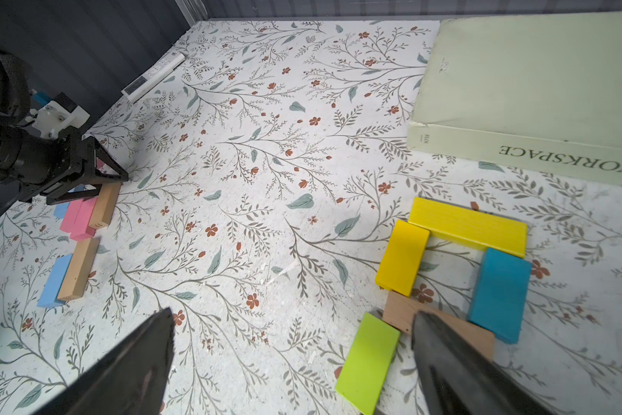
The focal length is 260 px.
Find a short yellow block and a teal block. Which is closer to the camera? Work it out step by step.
Short yellow block: pixel (403, 257), depth: about 23.3 cm
Teal block: pixel (501, 293), depth: about 20.0 cm
Depths: 20.0 < 23.3
Closer: teal block
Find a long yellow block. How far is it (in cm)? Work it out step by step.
Position in the image: (469, 228)
Edge pixels: (465, 245), (473, 210)
Span in pixels = sqrt((473 - 465)^2 + (245 - 210)^2) = 36 px
True span: about 3.1 cm
Depth = focal length * true span / span in pixels = 260 * 3.1 / 36 = 22.4 cm
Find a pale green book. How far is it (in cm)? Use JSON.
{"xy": [537, 84], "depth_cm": 25.4}
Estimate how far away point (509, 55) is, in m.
0.282
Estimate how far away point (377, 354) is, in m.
0.202
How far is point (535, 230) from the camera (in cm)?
22.7
